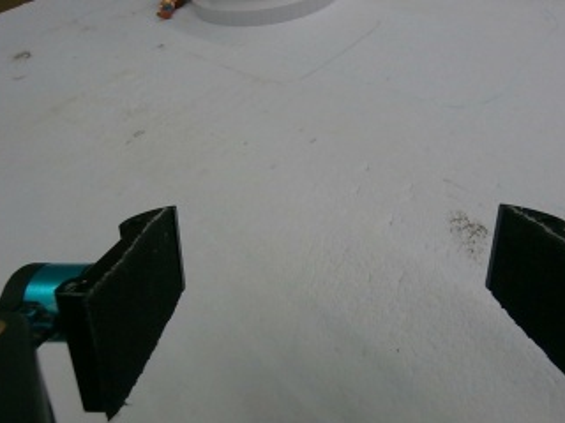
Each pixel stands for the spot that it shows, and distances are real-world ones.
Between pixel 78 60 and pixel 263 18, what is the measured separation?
0.185 meters

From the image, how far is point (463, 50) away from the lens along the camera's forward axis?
29.2 cm

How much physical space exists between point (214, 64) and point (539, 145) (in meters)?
0.254

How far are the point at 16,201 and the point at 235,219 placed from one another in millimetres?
146

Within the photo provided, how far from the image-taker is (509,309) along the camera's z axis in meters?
0.092

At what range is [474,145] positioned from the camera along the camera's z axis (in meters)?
0.219

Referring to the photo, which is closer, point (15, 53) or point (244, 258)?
point (244, 258)

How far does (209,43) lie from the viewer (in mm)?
364

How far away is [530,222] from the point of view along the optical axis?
0.275 feet

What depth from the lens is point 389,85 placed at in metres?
0.273

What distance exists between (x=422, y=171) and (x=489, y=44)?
15.9 cm

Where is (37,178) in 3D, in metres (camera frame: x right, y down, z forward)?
(-0.162, -0.022, 0.258)

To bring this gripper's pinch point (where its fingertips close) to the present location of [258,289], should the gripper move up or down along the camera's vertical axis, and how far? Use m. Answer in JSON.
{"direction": "down", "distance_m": 0.029}

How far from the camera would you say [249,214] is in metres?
0.208

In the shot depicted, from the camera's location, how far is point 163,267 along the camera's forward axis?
0.092 meters

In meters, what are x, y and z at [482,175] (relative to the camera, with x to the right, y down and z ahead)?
(0.108, -0.019, 0.202)

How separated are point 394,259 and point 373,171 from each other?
0.061 meters

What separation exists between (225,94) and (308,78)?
6.5cm

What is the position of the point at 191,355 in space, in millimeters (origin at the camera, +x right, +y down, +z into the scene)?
(-37, 59, 159)

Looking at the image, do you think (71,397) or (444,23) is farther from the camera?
(444,23)

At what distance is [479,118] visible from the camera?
23.4 cm

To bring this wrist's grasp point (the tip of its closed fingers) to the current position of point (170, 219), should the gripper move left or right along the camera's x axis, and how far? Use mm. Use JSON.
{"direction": "left", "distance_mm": 41}

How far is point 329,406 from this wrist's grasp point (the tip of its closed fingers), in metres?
0.069

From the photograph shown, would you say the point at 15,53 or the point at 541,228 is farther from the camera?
the point at 15,53

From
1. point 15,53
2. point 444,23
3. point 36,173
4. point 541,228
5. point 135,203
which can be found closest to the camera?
point 541,228

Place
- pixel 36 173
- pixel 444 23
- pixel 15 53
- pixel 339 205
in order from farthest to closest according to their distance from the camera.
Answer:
pixel 15 53, pixel 444 23, pixel 36 173, pixel 339 205

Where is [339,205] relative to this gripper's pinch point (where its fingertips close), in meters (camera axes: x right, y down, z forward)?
(0.018, -0.010, 0.091)
